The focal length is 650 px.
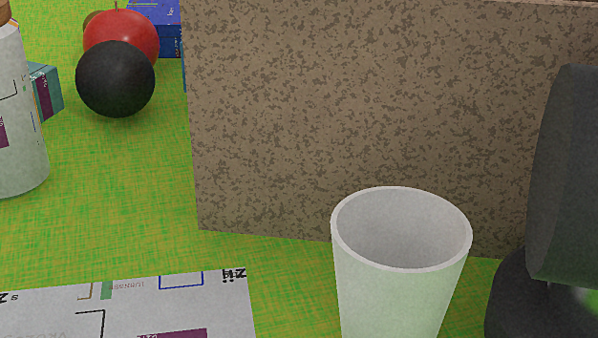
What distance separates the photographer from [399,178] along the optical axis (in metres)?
0.40

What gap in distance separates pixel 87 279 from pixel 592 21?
1.062ft

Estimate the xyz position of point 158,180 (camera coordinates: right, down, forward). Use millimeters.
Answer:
(-107, 9, 496)

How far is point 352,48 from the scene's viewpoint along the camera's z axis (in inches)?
14.25

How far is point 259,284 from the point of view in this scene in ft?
1.32

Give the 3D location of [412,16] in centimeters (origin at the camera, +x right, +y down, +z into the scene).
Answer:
(6.0, -8.1, 34.8)

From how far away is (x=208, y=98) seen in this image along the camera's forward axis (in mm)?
392

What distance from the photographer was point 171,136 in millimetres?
554

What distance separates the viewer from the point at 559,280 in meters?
0.30

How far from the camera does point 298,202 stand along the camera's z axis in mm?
424

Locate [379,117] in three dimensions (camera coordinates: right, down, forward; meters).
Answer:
(0.047, -0.030, 0.383)

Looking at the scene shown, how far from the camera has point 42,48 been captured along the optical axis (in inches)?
27.88

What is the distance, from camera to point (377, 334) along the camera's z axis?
0.32 m

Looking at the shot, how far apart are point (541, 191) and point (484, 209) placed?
91 mm
